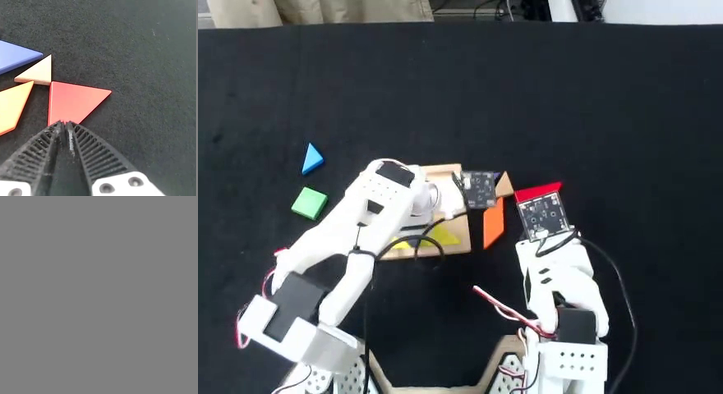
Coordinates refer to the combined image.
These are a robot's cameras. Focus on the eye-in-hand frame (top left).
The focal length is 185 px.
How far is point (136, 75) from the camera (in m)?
0.230
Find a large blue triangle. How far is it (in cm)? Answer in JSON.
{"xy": [6, 59], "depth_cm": 17.5}
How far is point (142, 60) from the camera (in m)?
0.243
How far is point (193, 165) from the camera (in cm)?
20.5
